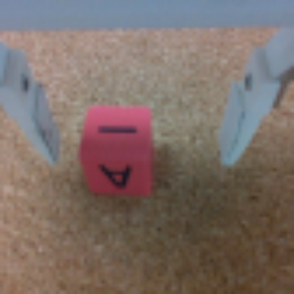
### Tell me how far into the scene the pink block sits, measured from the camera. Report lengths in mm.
179 mm

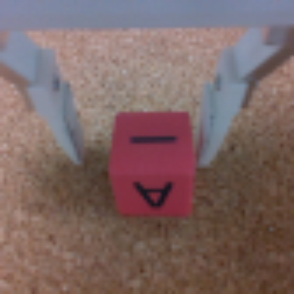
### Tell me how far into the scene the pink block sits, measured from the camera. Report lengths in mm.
148 mm

